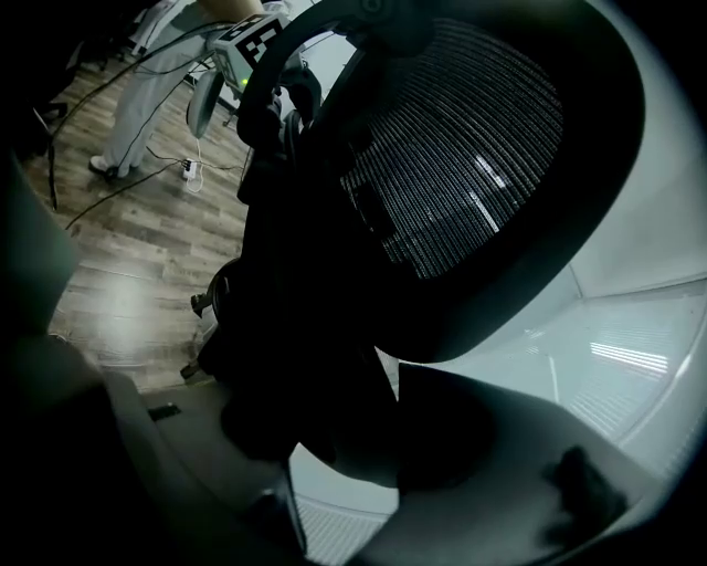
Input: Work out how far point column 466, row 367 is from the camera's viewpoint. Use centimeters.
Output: 100.4 centimeters.
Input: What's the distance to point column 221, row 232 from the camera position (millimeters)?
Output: 1016 millimeters.
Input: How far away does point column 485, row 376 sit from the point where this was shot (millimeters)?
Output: 778 millimeters.
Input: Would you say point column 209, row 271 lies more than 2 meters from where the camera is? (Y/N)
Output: N.
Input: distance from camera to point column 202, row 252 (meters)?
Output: 0.835 meters.
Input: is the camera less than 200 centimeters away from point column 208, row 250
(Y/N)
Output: Y.
